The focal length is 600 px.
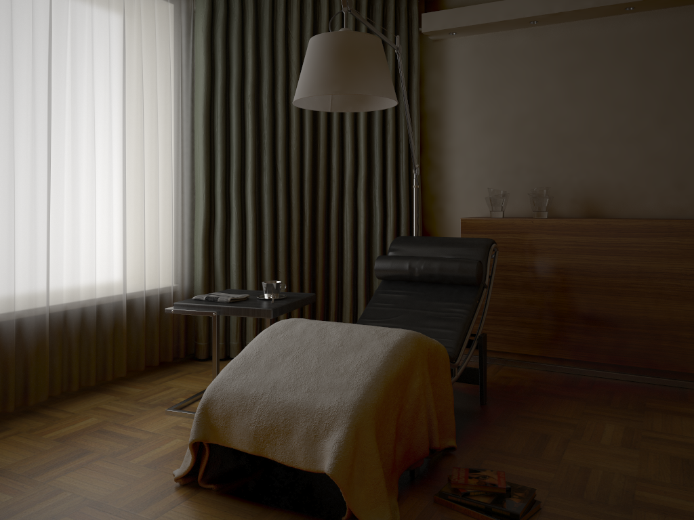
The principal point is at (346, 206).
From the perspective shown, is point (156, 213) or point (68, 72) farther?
point (156, 213)

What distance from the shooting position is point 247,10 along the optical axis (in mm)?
3792

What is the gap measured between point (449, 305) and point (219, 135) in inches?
70.1

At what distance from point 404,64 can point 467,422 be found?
95.2 inches

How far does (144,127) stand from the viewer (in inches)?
136

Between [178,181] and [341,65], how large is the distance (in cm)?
171

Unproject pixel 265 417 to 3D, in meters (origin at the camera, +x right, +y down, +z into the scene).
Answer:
(-0.26, 0.67, 1.90)

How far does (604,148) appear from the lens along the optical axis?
378 centimetres

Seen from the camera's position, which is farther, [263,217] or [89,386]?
[263,217]

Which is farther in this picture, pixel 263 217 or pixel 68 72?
pixel 263 217

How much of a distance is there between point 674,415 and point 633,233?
3.20 ft

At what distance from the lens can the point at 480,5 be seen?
12.9ft

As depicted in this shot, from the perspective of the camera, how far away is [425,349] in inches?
87.8

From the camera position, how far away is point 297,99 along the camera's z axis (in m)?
2.46

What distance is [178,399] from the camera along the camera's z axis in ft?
9.85

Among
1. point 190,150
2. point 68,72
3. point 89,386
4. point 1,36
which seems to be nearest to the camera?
point 1,36

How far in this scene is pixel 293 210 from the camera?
389 cm

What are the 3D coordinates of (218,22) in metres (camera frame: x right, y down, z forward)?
(-0.80, -1.15, 3.73)

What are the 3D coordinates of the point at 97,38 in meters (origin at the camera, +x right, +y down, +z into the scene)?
(-1.33, -0.89, 3.18)

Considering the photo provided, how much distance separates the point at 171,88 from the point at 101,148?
0.65m

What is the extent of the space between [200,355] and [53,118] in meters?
1.66

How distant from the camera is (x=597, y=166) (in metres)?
3.80

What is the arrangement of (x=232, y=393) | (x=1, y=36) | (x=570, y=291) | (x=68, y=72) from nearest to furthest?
1. (x=232, y=393)
2. (x=1, y=36)
3. (x=68, y=72)
4. (x=570, y=291)
